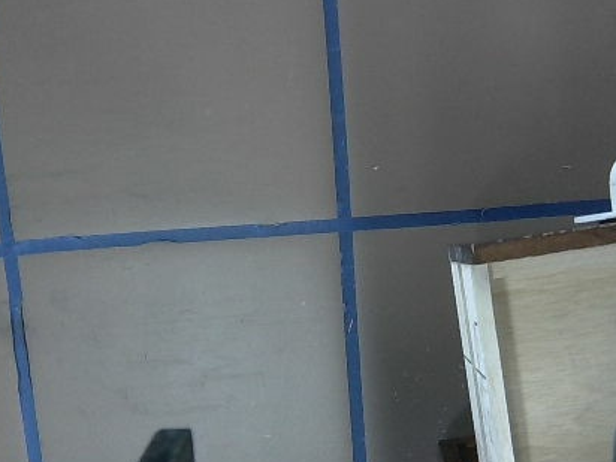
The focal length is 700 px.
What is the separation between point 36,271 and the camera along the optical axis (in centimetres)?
51.0

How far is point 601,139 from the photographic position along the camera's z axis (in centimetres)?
48.4

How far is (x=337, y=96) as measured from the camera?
0.491 meters

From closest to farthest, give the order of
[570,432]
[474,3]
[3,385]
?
[570,432], [474,3], [3,385]

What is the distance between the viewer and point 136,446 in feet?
1.695

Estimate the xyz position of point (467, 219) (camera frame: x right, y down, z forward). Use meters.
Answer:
(0.113, -0.009, 0.493)

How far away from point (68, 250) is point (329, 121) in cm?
20.7

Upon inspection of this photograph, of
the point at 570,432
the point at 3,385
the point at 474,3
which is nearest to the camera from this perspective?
the point at 570,432

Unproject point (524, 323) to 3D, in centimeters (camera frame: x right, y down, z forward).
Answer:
(11.8, 5.1, 37.3)

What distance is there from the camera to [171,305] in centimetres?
50.8

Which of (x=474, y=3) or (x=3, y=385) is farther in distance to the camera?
(x=3, y=385)

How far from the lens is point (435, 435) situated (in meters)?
0.506

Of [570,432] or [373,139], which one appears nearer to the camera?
[570,432]

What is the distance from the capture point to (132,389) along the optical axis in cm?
51.4

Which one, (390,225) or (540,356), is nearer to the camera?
(540,356)

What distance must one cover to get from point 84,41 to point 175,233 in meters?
0.145

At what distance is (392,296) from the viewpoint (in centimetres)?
50.0

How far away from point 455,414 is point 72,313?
28.7cm

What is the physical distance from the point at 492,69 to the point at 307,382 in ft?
0.846

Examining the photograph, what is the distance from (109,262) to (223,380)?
0.117 meters

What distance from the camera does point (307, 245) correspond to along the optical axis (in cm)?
50.0

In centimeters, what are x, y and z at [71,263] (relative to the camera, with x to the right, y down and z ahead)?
(-16.8, 2.4, 50.9)

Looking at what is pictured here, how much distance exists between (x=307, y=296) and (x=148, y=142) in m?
0.155
